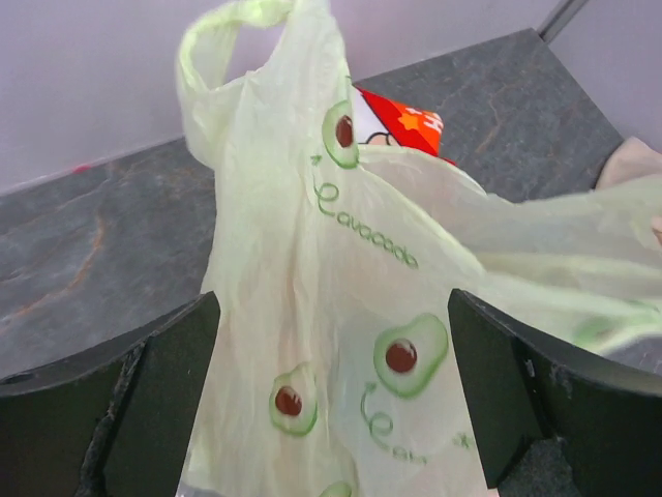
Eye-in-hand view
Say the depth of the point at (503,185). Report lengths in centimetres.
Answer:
Maybe 56.4 cm.
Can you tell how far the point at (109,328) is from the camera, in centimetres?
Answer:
Somewhere near 37.4 cm.
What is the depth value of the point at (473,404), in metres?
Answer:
About 0.123 m from the camera.
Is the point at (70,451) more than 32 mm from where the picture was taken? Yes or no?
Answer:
yes
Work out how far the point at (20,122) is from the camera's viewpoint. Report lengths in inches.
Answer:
That's 13.4 in.
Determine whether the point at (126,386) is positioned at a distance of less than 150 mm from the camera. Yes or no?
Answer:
yes
